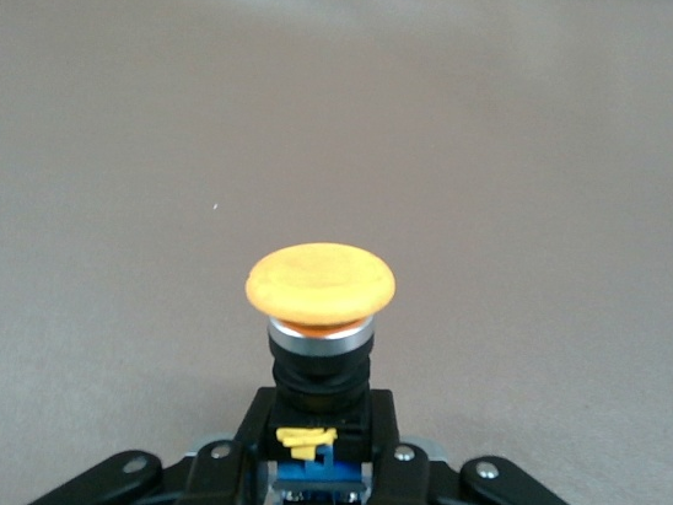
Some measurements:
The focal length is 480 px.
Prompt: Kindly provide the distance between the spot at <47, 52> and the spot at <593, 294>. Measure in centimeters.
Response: 42.1 cm.

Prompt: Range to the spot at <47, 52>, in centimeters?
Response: 37.1 cm.

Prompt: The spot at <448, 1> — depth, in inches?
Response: 15.8 in.

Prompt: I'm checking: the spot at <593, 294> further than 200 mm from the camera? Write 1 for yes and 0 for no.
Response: 1

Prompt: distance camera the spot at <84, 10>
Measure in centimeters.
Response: 39.7 cm.

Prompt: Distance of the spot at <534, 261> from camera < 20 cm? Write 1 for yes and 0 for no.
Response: 0

